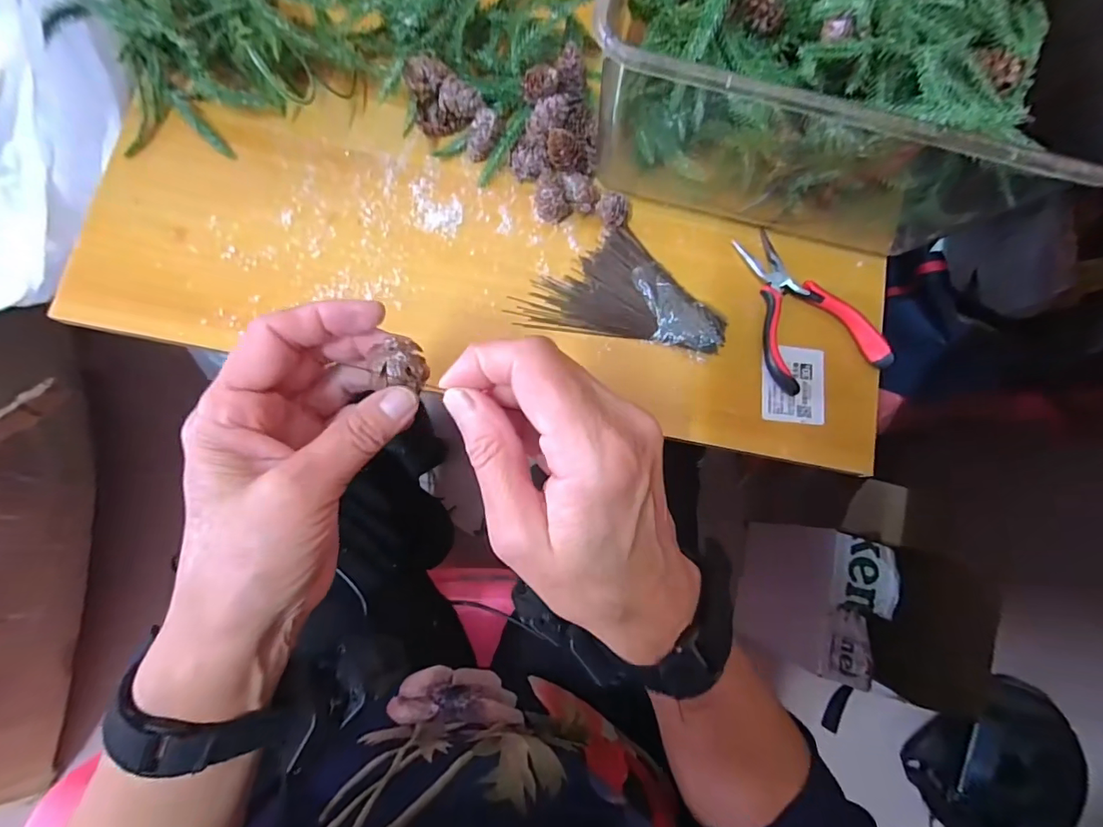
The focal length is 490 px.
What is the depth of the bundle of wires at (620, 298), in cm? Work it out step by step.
Edge pixels: (519, 302), (726, 334)
Real size across the line of sight ≈ 15.7 cm
Apparent size = √((726 − 519)² + (334 − 302)²) = 209 px
Distance from the camera = focal length × real size ÷ apparent size = 490 × 15.7 ÷ 209 = 36.8 cm
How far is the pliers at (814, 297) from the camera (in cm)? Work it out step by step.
Edge pixels: (742, 245), (790, 396)
Real size across the line of sight ≈ 12.1 cm
Apparent size = √((790 − 742)² + (396 − 245)²) = 158 px
Distance from the camera = focal length × real size ÷ apparent size = 490 × 12.1 ÷ 158 = 37.5 cm
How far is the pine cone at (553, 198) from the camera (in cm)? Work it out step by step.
Edge pixels: (553, 172), (553, 224)
Real size across the line of sight ≈ 4.0 cm
Apparent size = 224 − 172 = 52 px
Distance from the camera = focal length × real size ÷ apparent size = 490 × 4.0 ÷ 52 = 37.7 cm
